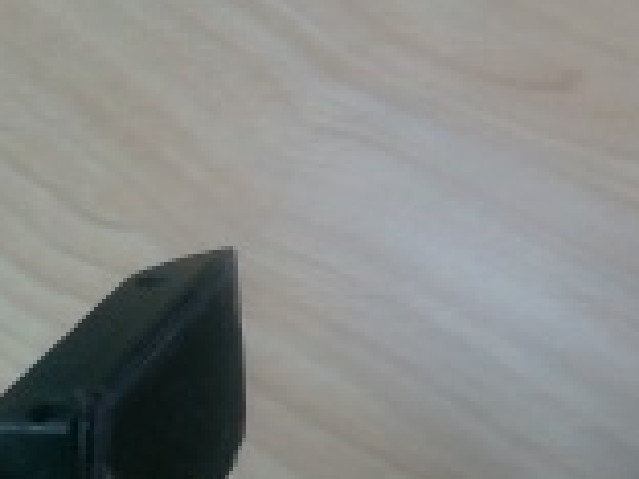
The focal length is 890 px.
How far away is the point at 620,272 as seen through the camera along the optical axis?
0.186 m

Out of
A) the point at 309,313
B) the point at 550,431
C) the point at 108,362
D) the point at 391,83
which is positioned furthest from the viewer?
the point at 391,83

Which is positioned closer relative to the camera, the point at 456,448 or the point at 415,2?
the point at 456,448

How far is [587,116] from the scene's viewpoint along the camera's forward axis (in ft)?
0.687

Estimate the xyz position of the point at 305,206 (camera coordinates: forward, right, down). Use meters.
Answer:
(0.215, -0.002, -0.008)

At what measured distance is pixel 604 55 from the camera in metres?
0.218

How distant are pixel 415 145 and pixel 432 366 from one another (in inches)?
2.30

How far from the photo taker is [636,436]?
16.8 cm

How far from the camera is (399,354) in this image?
18.9 centimetres

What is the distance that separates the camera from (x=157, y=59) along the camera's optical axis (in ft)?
0.824

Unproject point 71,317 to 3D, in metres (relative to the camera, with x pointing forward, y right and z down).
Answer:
(0.214, -0.055, 0.018)

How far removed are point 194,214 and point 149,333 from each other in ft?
0.460

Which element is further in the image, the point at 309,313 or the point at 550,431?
the point at 309,313

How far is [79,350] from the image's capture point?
0.080m

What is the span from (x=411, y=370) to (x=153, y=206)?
0.258 ft

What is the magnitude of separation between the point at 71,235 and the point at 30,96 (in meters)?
0.050

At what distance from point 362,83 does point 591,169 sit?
0.064 m

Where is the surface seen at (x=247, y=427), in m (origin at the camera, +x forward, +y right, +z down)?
(0.189, -0.014, 0.039)

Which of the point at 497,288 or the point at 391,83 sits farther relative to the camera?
the point at 391,83

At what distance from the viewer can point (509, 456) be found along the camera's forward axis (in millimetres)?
172

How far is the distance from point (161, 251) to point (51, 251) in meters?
0.028

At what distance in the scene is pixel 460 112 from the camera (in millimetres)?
219

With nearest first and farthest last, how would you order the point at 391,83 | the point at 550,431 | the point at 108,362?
the point at 108,362
the point at 550,431
the point at 391,83
